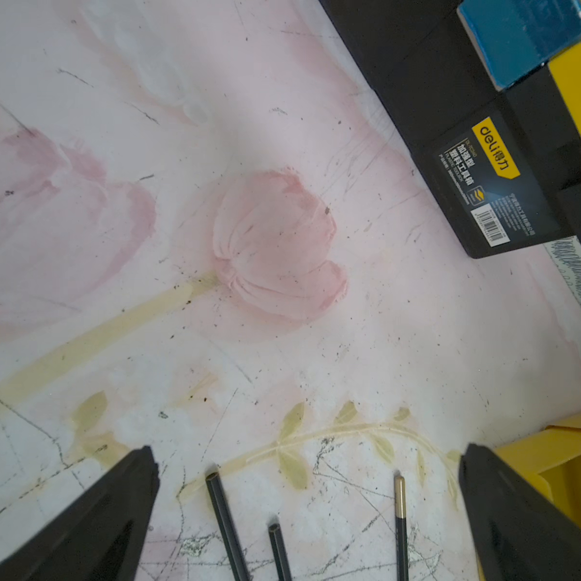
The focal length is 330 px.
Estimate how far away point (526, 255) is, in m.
0.44
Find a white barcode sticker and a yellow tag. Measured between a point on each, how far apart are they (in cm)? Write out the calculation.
White barcode sticker: pixel (485, 216), depth ~ 31.9 cm
Yellow tag: pixel (488, 136), depth ~ 27.9 cm
Offset across the image ~ 6.0 cm
Depth offset = 31.9 - 27.9 = 4.0 cm
Straight-line distance = sqrt(offset across the image**2 + depth offset**2) = sqrt(6.0**2 + 4.0**2) = 7.2 cm
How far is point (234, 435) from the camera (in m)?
0.19
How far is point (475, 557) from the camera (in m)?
0.28
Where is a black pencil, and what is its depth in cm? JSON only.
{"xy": [214, 482], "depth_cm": 17.9}
